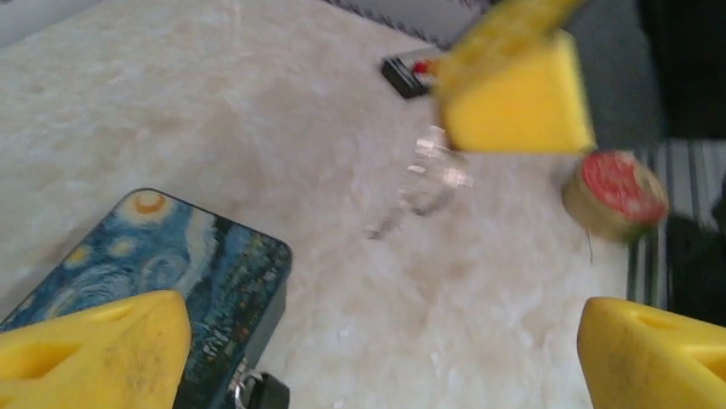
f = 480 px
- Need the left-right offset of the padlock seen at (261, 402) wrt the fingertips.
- 7.7 cm to the left, more or less.
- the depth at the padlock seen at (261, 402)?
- Close to 29.8 cm.
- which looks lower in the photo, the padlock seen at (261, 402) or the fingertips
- In the photo, the padlock seen at (261, 402) appears lower than the fingertips.
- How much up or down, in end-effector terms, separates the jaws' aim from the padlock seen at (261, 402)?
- A correction of 20.5 cm down.
